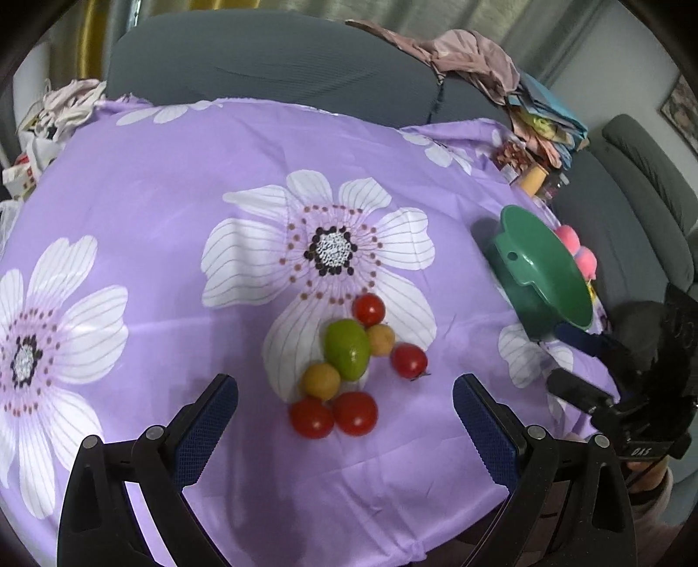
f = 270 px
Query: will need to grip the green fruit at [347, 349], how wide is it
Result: 0.033 meters
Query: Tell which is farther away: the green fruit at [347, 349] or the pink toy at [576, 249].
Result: the pink toy
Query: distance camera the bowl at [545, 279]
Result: 0.361 meters
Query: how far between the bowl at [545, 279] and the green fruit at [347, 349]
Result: 0.383 meters
